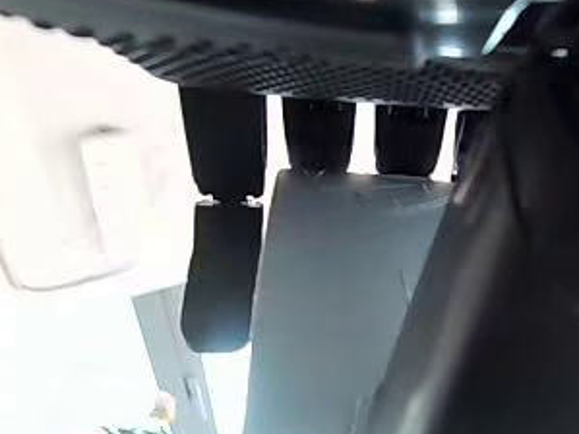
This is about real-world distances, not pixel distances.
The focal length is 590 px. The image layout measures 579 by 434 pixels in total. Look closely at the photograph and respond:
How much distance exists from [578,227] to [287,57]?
4.5cm

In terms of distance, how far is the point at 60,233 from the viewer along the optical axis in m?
1.029

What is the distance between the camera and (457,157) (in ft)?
0.416

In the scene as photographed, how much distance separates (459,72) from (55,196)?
99.0cm

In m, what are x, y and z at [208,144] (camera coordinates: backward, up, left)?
(-0.132, 0.015, 0.017)

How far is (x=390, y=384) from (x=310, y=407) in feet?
0.124

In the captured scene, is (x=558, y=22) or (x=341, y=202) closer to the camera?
(x=558, y=22)

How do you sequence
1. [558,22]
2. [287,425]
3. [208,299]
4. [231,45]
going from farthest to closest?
[208,299] > [287,425] > [231,45] > [558,22]

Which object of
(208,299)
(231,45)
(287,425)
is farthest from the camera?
(208,299)

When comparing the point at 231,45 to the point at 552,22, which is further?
the point at 231,45

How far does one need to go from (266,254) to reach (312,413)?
1.22 inches

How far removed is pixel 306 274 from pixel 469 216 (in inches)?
2.38

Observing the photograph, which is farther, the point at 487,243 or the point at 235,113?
the point at 235,113

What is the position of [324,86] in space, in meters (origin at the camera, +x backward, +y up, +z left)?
(-0.089, 0.020, -0.005)

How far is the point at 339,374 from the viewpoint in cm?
11.0

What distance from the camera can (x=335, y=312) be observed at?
0.369 ft

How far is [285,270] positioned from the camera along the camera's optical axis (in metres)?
0.115

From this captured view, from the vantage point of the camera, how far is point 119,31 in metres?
0.073

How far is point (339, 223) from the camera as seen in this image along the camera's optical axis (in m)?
0.118

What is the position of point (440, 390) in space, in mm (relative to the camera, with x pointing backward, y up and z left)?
(-61, -19, -16)

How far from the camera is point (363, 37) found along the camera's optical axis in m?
0.060

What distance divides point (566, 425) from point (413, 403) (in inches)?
0.69

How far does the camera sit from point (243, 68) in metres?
0.086
